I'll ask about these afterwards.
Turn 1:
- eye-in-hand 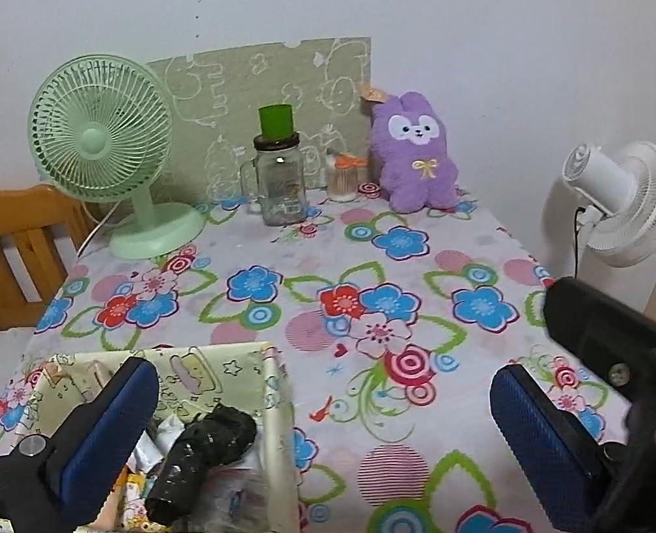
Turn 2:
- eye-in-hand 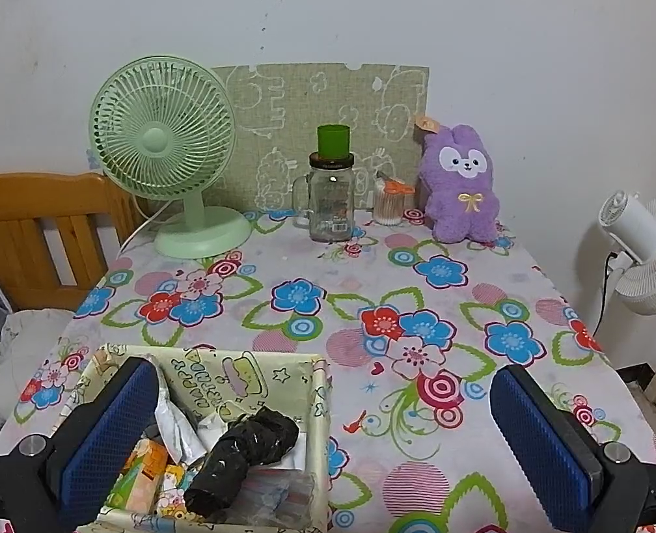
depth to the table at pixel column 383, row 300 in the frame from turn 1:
18.6 inches
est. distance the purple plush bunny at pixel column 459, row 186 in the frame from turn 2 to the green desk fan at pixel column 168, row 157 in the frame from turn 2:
18.3 inches
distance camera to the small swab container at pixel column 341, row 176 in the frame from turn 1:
26.7 inches
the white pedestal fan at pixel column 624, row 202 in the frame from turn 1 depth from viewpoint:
25.8 inches
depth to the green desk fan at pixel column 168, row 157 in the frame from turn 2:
19.6 inches
